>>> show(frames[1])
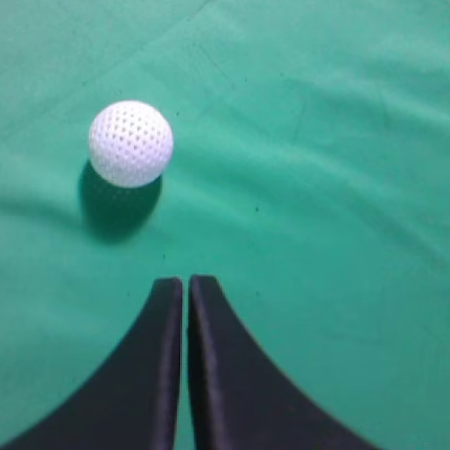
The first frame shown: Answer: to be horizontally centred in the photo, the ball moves right.
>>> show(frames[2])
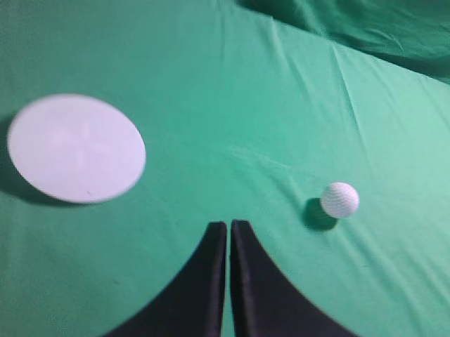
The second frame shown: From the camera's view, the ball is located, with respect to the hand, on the right.
